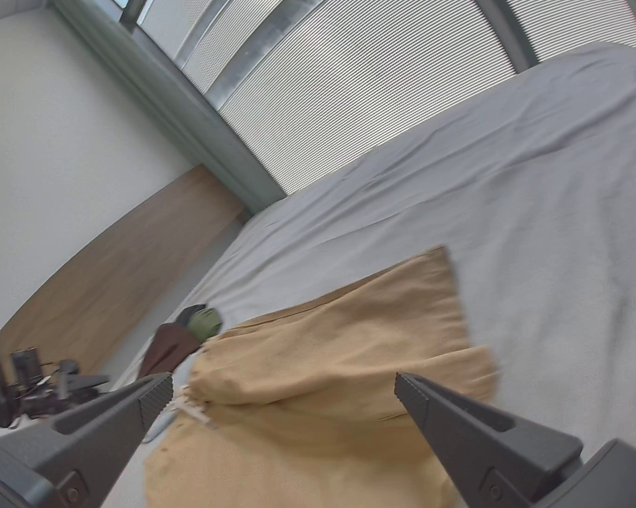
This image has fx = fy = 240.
Q: What's the range from the camera to the spot at (460,355)?
A: roughly 15.4 cm
Q: Which one's further back, the spot at (262,389) or the spot at (201,185)?
A: the spot at (201,185)
Q: Is the spot at (289,77) further away from the camera than the spot at (363,240)?
A: yes
Q: If I'm looking through this camera, how far away is the spot at (268,35)?
A: roughly 88.9 cm
Q: Tell me how far into the scene the spot at (200,316) sits, measured from the camera.
A: roughly 54.6 cm
